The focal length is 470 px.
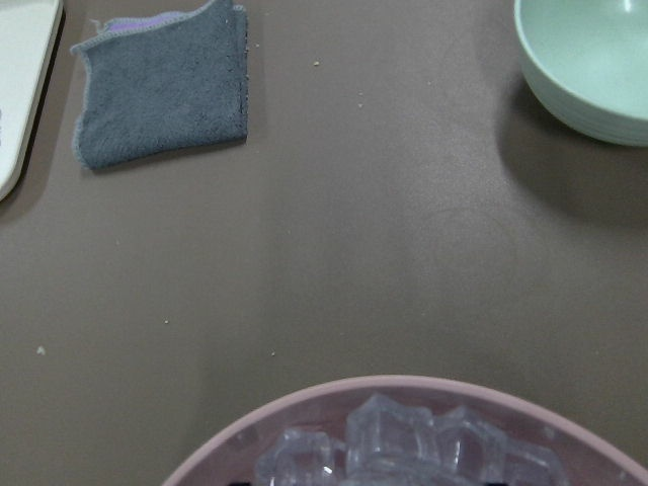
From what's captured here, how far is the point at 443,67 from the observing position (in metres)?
0.303

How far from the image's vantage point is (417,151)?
284 mm

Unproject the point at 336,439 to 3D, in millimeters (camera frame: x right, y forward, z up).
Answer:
(4, 167, -71)

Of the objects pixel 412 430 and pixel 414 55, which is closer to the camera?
pixel 412 430

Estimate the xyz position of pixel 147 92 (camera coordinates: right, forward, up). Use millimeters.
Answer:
(-127, 335, 107)

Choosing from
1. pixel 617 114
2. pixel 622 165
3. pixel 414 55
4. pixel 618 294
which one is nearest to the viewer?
pixel 617 114

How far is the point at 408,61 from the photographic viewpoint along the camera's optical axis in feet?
1.017

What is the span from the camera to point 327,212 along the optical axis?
0.927ft

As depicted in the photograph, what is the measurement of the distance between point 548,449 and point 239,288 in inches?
7.11

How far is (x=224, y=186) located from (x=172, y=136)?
0.051 meters

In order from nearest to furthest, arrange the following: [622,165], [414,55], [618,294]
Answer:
[618,294] → [622,165] → [414,55]

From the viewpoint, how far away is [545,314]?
23.6cm

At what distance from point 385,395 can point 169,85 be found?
0.905 ft

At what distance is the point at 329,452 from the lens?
16.7 cm

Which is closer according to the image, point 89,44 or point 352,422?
point 352,422

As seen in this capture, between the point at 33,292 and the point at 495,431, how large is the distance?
0.954 feet

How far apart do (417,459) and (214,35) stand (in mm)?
308

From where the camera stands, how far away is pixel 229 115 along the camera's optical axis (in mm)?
308

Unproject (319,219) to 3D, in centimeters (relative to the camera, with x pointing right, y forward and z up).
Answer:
(-0.4, 28.2, 1.3)

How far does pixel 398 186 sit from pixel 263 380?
0.135 metres

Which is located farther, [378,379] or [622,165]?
[622,165]

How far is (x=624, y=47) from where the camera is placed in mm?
271

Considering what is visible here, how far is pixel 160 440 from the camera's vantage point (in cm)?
25.3
